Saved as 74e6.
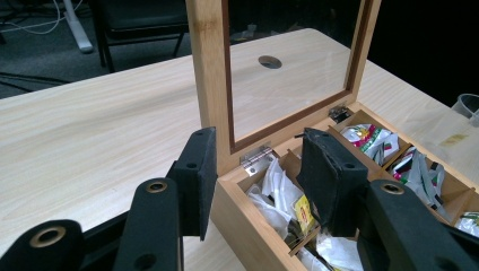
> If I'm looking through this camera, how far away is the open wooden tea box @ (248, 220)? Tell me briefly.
I'd estimate 187 millimeters.
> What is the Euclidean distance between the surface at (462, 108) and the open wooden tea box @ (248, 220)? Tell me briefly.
Best guess: 343 millimeters.
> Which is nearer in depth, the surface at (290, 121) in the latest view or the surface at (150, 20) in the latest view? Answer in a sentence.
The surface at (290, 121) in the latest view is in front.
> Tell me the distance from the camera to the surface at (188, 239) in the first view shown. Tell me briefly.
I'd say 242 millimeters.
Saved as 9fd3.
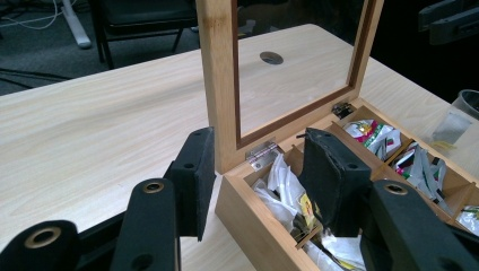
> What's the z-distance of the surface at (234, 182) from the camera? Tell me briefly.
206 millimeters, roughly.
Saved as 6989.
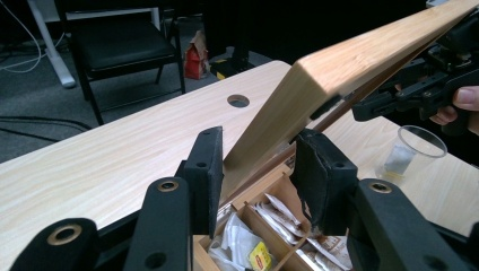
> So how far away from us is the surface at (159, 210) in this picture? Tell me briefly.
About 61 millimeters.
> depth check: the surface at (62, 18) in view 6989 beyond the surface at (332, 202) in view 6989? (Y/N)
Y.
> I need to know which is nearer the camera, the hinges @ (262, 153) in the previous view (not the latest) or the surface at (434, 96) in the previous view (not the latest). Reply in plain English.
The hinges @ (262, 153) in the previous view (not the latest), by the look of it.
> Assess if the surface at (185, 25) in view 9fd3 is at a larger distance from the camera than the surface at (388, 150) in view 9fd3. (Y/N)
Y.
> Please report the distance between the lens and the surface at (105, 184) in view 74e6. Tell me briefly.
Its depth is about 265 millimeters.
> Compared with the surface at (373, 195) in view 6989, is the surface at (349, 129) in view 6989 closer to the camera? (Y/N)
N.
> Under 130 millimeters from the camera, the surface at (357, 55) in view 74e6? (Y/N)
N.
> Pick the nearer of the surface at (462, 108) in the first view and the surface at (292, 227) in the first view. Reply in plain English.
The surface at (292, 227) in the first view, by the look of it.
